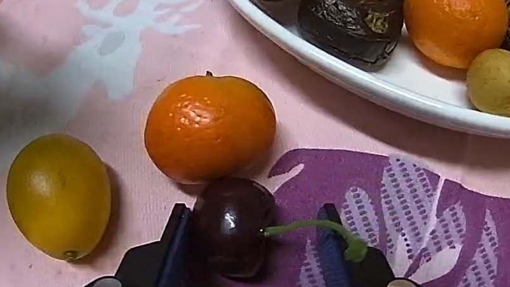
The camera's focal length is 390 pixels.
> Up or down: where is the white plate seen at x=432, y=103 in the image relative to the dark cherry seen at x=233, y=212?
up
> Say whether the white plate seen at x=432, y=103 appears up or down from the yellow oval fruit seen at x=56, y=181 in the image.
up
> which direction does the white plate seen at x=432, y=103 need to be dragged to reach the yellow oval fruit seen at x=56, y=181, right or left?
left
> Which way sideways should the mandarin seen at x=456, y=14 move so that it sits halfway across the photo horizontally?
left
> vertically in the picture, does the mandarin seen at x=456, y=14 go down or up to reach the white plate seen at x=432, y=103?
down
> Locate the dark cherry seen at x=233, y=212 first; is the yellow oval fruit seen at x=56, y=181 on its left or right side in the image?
left
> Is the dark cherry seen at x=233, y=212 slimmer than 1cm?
nope
